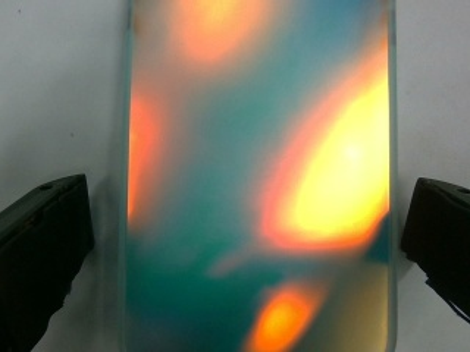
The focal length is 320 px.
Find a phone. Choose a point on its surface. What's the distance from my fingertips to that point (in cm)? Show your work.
Where the fingertips would meet: pixel (244, 197), depth ≈ 11.4 cm
Phone: pixel (259, 235), depth ≈ 9.4 cm
Ahead = object depth − fingertip depth = 9.4 − 11.4 = -2.0 cm
Right of the fingertips ≈ 0.3 cm
Down from the fingertips ≈ 1.0 cm
Distance = √(ahead² + right² + down²) = √((-2.0)² + 0.3² + 1.0²) = 2.3 cm
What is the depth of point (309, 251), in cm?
9.4
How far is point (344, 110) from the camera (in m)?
0.095
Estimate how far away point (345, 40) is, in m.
0.096
